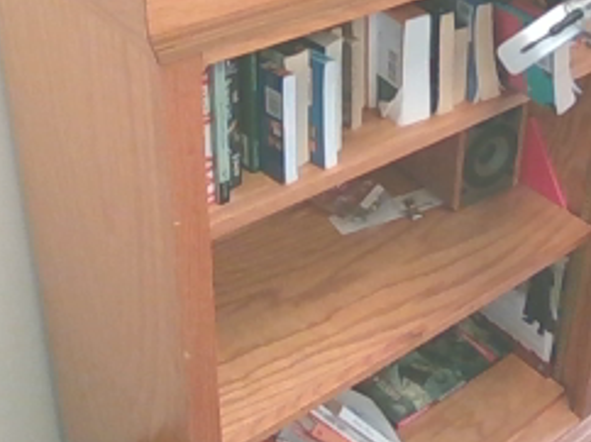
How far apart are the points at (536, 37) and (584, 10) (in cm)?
5.7
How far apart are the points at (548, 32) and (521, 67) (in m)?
0.063
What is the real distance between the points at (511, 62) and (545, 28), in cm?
6.0
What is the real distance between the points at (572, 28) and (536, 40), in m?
0.052
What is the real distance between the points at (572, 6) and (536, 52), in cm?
6.2
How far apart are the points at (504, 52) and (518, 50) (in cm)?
2.4
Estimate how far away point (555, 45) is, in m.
1.000
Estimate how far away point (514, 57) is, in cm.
103.3
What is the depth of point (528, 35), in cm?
100.5
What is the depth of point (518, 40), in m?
1.016
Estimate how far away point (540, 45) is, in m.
1.001
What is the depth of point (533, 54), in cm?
101.1
